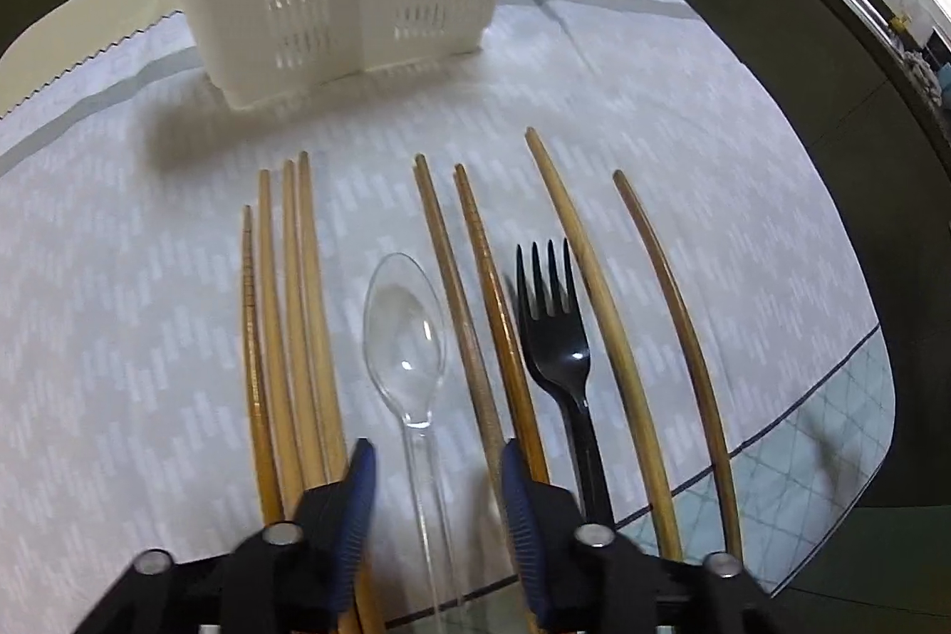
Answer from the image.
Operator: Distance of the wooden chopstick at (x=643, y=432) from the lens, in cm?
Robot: 16 cm.
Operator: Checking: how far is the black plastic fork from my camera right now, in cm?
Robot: 16 cm.
